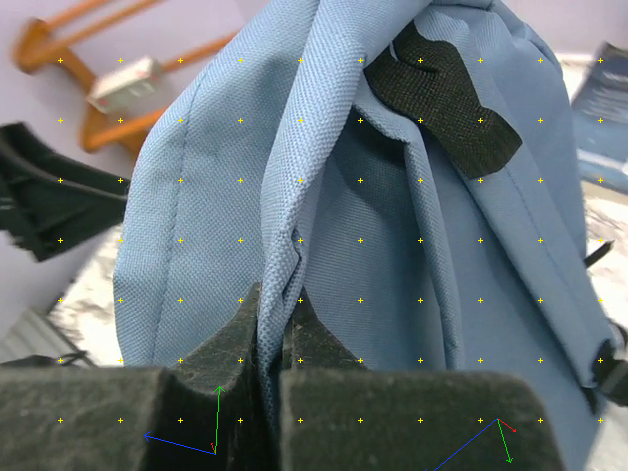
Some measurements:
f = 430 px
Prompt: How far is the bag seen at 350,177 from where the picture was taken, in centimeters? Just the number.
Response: 15.0

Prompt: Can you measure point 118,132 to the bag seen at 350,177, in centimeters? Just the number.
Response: 61.6

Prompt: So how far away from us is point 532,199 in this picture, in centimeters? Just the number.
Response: 18.0

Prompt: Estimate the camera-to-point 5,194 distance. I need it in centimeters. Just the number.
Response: 30.2

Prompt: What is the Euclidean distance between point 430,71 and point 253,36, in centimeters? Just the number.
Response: 6.4

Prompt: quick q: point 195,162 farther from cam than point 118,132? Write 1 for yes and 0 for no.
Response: 0

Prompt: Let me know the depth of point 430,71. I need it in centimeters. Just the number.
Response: 15.6

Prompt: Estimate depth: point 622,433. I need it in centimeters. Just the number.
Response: 39.0

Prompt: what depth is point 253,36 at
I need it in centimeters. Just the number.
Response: 14.0

